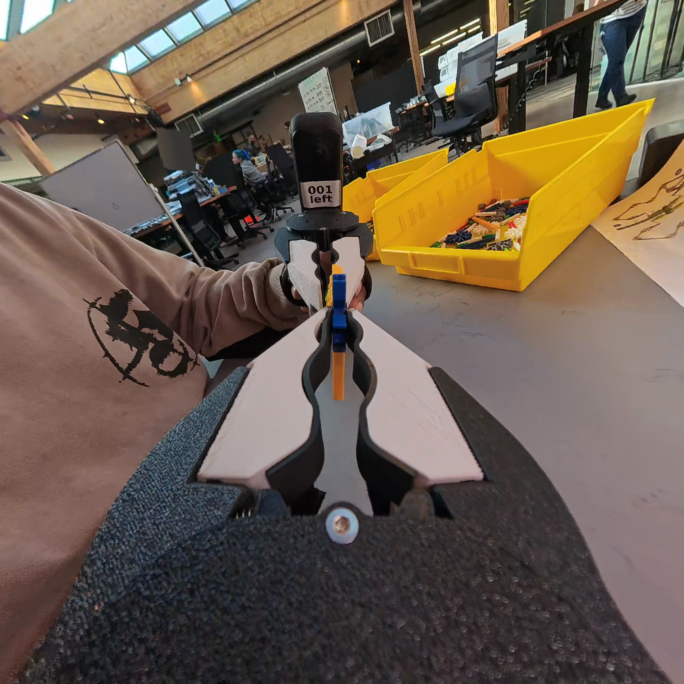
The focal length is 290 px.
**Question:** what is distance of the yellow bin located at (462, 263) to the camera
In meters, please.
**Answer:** 0.324

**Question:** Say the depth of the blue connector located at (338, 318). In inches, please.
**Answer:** 5.3

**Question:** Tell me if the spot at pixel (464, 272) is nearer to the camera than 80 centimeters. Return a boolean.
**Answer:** True

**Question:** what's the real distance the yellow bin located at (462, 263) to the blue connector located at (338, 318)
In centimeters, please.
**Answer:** 24.7

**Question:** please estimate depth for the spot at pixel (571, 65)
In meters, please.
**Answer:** 4.710

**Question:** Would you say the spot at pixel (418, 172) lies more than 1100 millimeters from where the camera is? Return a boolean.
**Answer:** False

